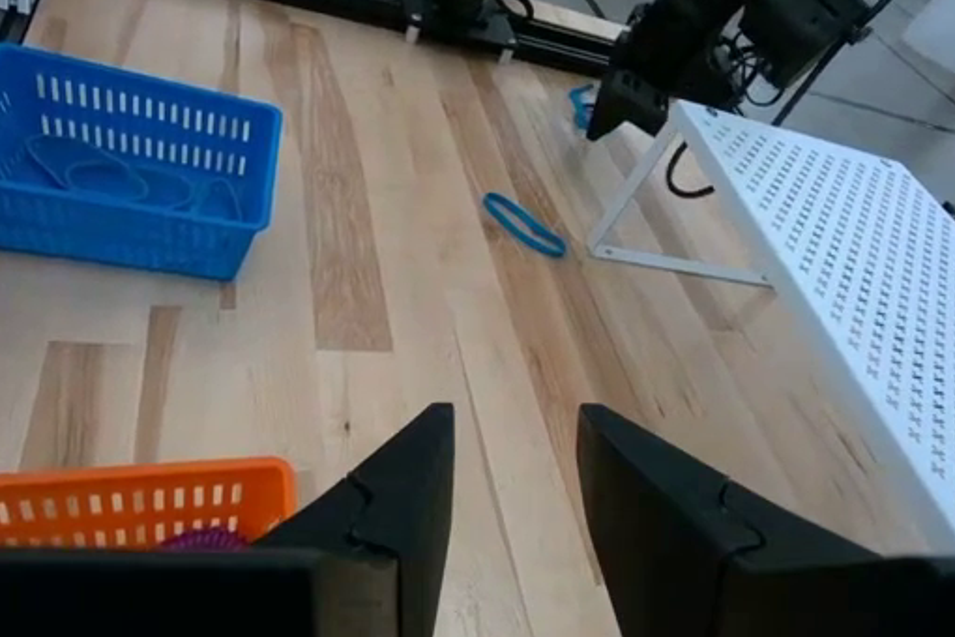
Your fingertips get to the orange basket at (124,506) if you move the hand 0.137 m to the left, 0.089 m down and 0.093 m forward.
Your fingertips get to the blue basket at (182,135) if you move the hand 0.185 m to the left, 0.032 m up and 0.301 m forward.
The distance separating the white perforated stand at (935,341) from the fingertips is 0.312 m.
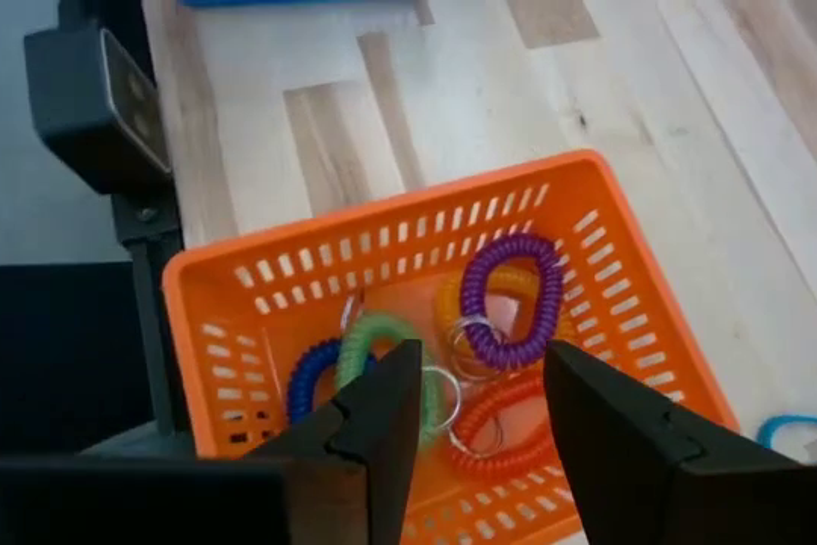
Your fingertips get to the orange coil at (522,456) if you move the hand 0.021 m to the right, 0.076 m down and 0.057 m forward.
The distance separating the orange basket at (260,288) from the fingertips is 0.100 m.
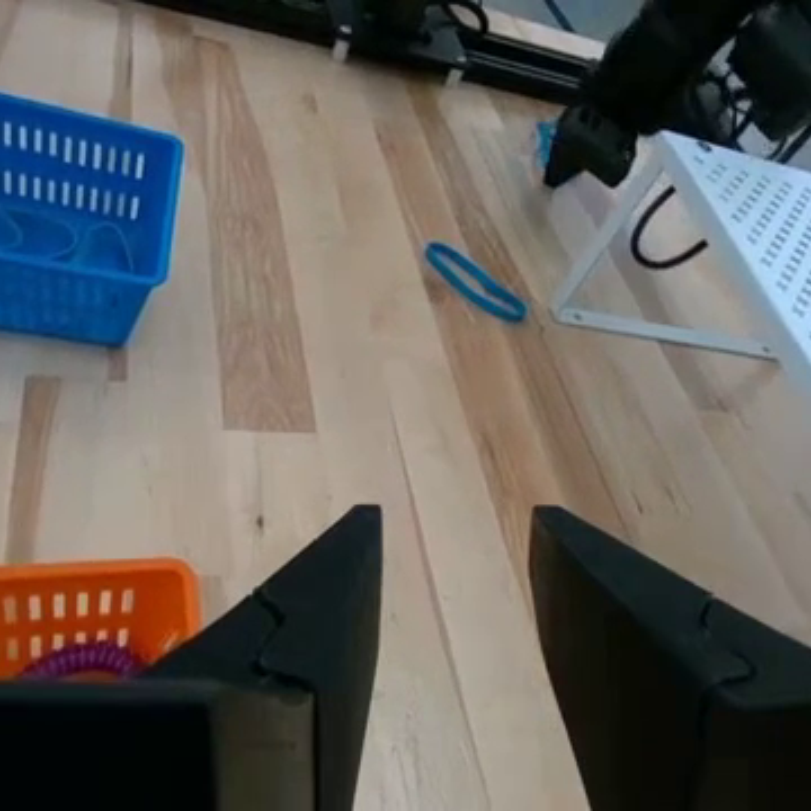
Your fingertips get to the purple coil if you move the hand 0.108 m to the left, 0.109 m down and 0.105 m forward.
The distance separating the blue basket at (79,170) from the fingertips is 0.350 m.
